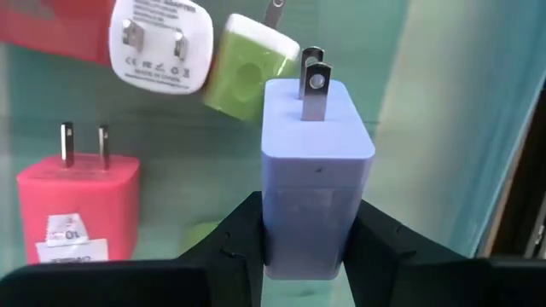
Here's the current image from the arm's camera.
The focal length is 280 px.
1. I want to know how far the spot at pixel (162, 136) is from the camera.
roughly 0.123 m
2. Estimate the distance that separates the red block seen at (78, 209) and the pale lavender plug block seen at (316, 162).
roughly 0.082 m
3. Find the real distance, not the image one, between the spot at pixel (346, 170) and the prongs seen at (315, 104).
roughly 0.020 m
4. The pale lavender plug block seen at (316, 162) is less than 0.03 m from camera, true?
no
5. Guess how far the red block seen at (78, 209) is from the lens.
roughly 0.092 m
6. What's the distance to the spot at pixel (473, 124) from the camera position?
roughly 0.164 m
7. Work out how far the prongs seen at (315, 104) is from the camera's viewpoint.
roughly 0.074 m
